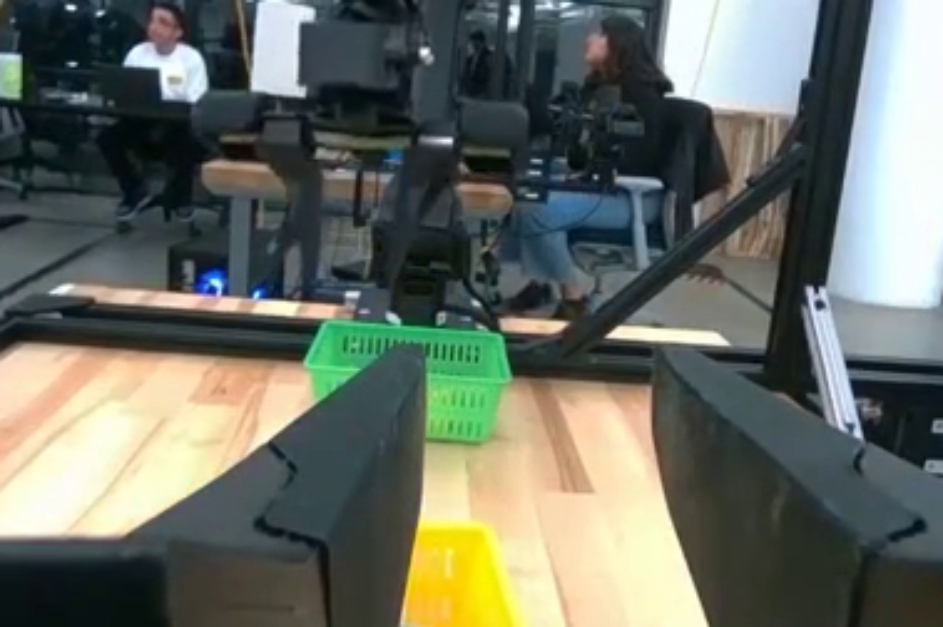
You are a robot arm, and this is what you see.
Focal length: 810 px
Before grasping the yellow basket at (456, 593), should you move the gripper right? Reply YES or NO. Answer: NO
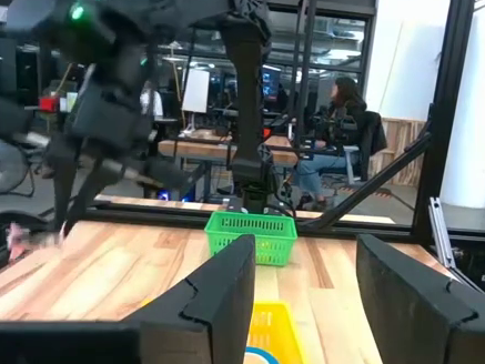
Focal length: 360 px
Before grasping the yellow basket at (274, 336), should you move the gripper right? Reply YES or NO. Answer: NO
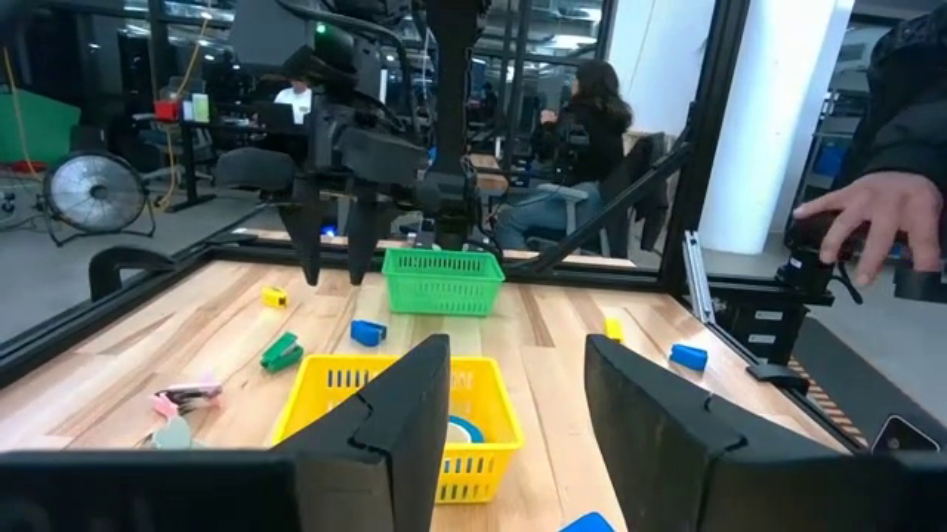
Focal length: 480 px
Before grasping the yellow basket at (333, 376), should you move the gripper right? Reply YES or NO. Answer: NO
